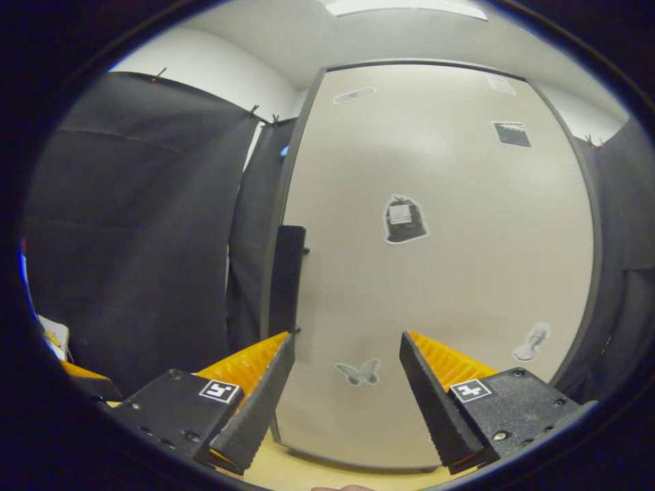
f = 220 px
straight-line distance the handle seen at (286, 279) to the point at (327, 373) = 13 cm
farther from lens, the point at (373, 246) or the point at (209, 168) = the point at (209, 168)
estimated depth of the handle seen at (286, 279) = 20 cm
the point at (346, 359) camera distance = 20 cm
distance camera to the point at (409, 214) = 20 cm
